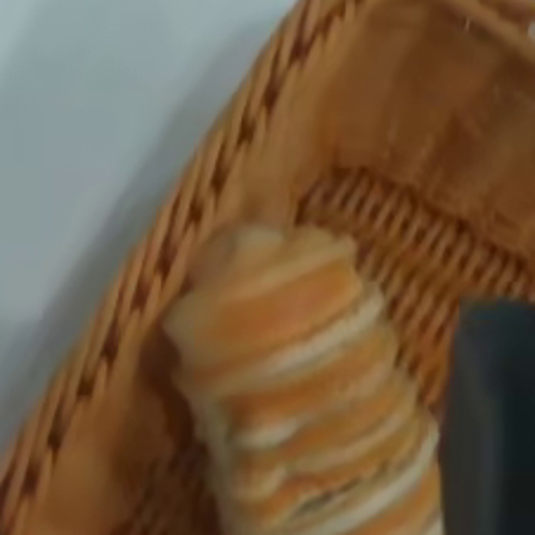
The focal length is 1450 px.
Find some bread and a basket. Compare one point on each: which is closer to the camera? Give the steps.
Bread: at (320, 439), depth ≈ 37.2 cm
Basket: at (432, 112), depth ≈ 43.2 cm
Comparison: 37.2 < 43.2
Answer: bread
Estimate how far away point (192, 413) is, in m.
0.383
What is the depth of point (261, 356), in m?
0.370
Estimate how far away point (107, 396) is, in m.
0.364
